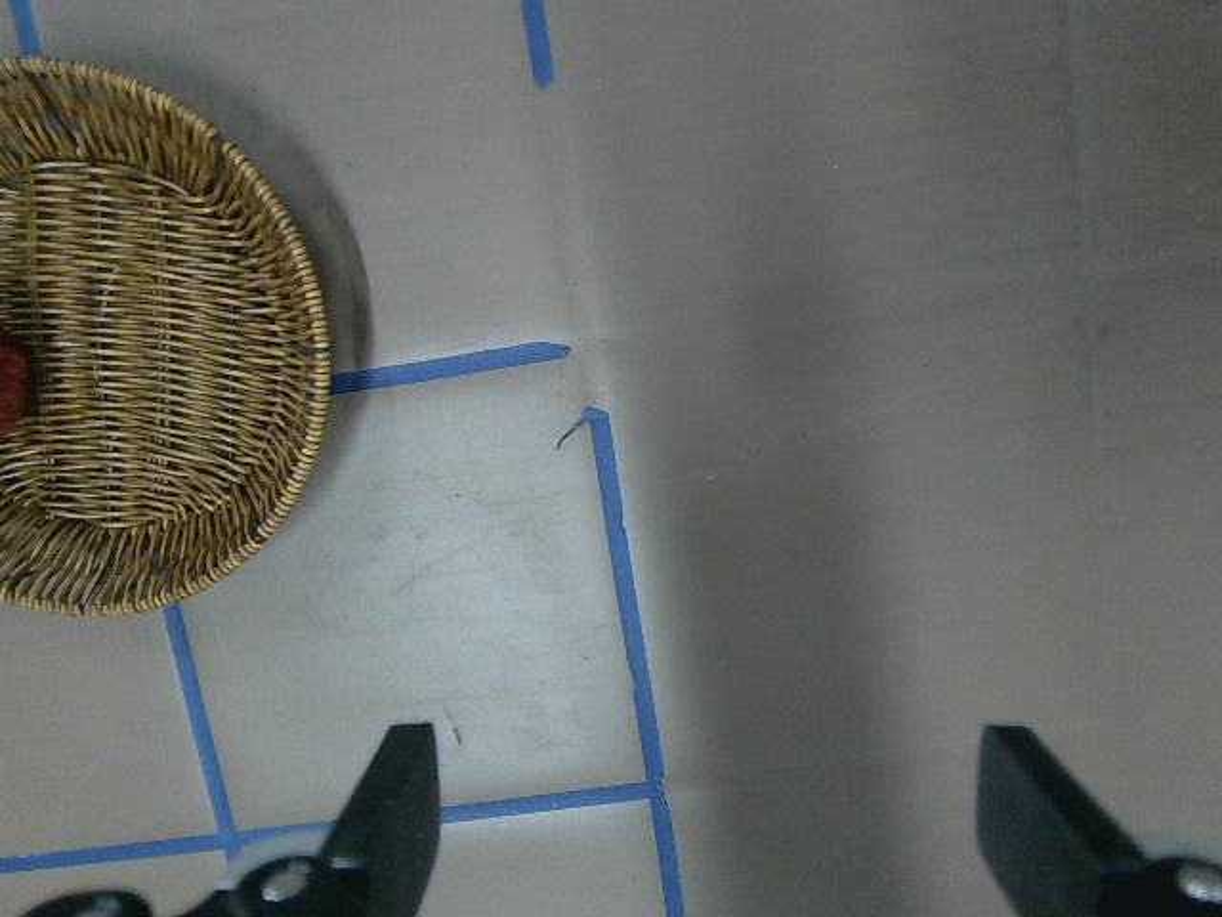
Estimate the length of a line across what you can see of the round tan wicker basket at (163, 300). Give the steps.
True size ~ 22.9 cm
Edge pixels: (165, 96), (165, 602)
Apparent size = 602 - 96 = 506 px
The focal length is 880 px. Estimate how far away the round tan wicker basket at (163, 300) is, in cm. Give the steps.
Distance from the camera = focal length * true size / apparent size = 880 * 22.9 / 506 = 39.8 cm
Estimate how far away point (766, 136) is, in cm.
41.0
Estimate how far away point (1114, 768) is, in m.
0.46
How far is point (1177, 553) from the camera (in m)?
0.44
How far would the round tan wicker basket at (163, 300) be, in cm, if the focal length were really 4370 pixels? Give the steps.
Distance from the camera = focal length * true size / apparent size = 4370 * 22.9 / 506 = 197.8 cm
